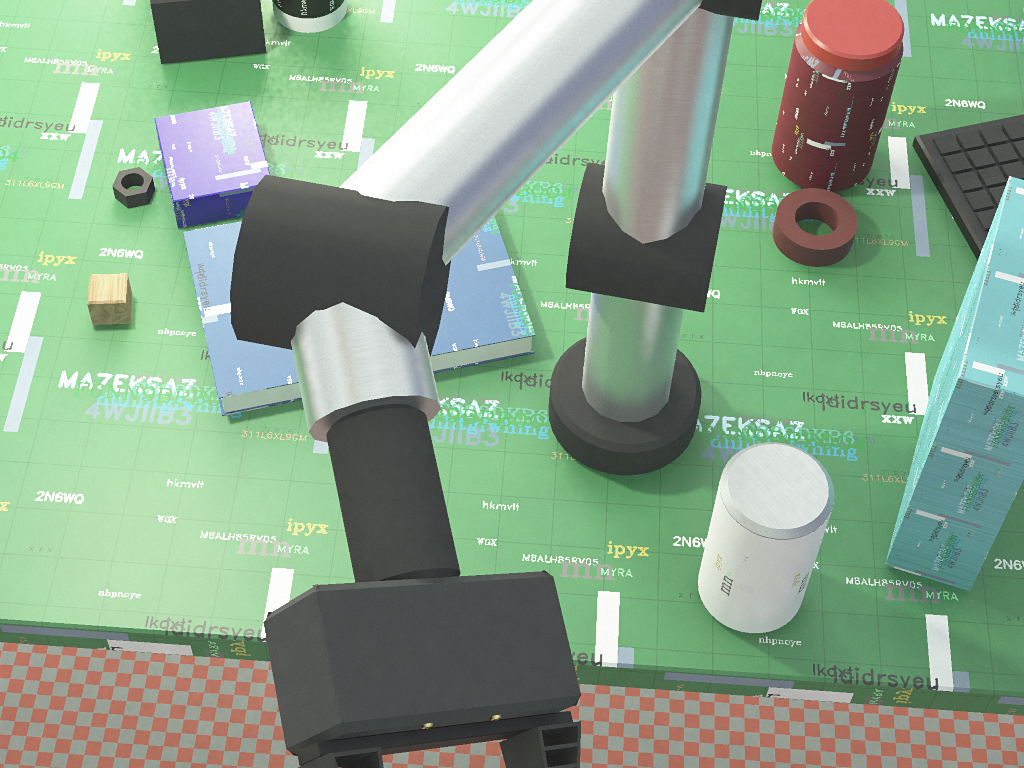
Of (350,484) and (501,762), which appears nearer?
(350,484)

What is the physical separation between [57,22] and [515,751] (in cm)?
86.4

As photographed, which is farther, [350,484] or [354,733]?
[350,484]

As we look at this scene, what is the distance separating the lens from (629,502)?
1165mm

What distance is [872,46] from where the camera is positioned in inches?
48.05

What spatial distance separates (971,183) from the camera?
1314mm

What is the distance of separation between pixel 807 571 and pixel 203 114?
56.6 cm

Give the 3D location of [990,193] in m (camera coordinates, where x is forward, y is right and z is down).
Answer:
(1.311, 0.350, -0.139)

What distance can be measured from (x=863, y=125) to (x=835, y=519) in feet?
0.961

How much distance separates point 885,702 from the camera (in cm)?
111.2

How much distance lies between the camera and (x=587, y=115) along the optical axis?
84.7cm

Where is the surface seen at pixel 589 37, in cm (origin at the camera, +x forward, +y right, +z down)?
(83.2, 3.6, -16.1)

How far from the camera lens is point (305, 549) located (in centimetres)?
113.8

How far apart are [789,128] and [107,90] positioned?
0.516m

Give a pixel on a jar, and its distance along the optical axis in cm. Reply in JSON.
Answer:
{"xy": [837, 92], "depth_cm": 123.9}

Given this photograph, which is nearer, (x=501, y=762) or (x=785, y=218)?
(x=785, y=218)

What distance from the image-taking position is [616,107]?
3.185 feet

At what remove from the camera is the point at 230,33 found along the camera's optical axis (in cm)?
137.2
